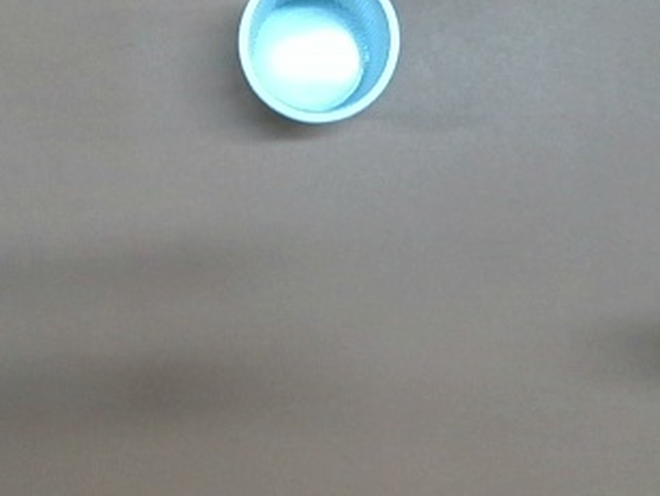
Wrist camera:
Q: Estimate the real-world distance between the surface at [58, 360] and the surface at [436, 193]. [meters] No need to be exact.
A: 0.29
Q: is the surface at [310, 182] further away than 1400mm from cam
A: no
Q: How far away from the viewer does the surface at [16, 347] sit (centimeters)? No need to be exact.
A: 57
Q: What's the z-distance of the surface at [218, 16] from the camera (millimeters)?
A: 550
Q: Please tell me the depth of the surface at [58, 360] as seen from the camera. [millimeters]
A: 575
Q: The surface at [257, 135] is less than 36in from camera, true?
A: yes
